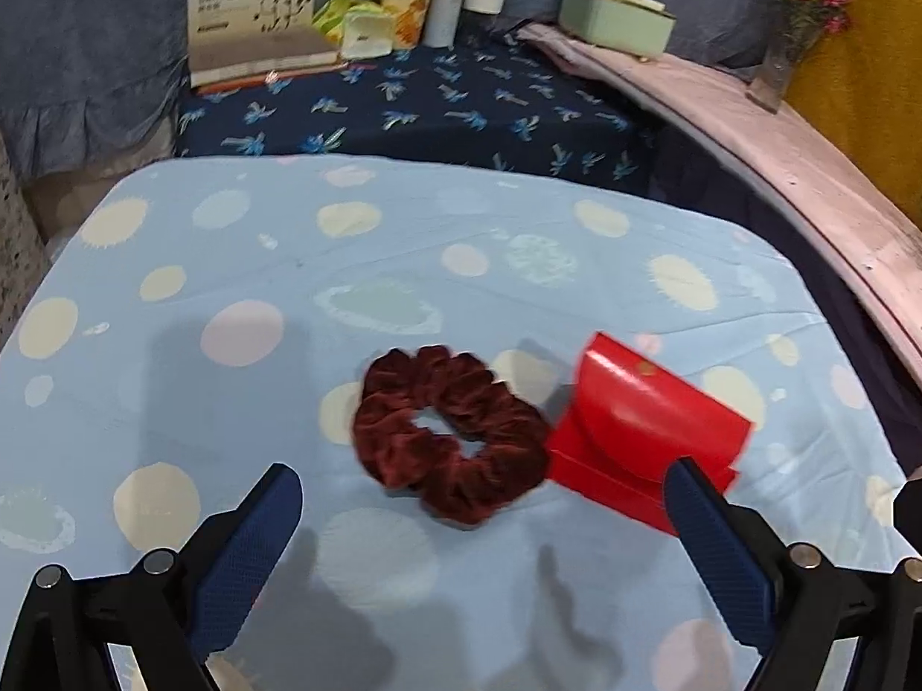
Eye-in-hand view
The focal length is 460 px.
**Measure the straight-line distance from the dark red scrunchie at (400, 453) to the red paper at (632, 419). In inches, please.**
It's about 3.8 inches.

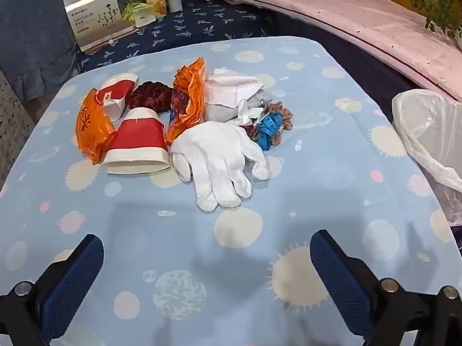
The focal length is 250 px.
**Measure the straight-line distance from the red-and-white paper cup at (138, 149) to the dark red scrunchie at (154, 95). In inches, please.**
It's about 5.6 inches.

